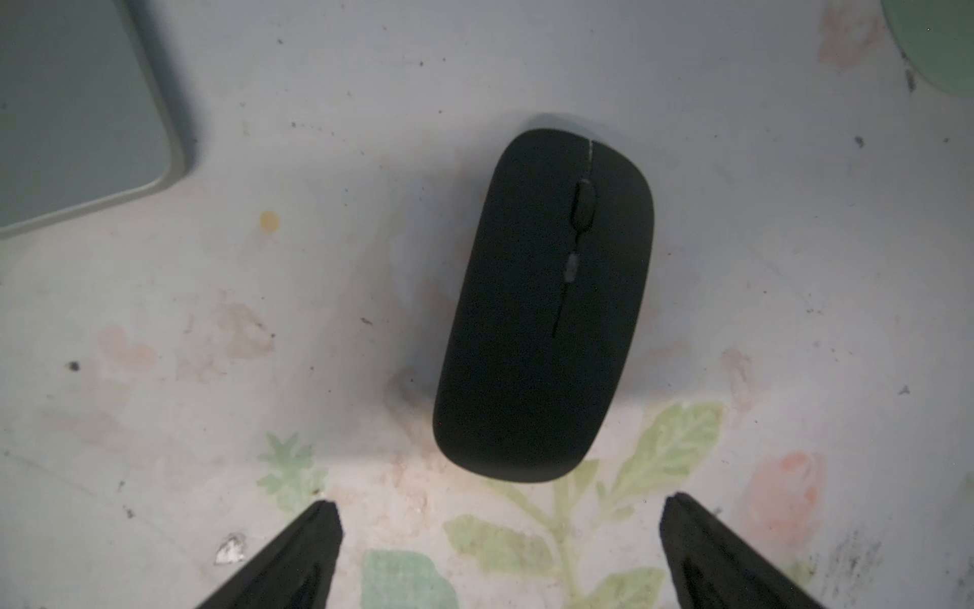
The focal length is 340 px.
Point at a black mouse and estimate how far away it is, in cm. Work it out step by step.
Location: (543, 306)
Edge pixels: (462, 287), (634, 331)
Size in pixels = √((634 − 462)² + (331 − 287)²) = 178 px
True size ≈ 5.9 cm
Depth = focal length × true size / size in pixels = 340 × 5.9 / 178 = 11.3 cm
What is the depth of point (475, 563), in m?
0.130
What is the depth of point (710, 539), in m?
0.072
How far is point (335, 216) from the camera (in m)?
0.112
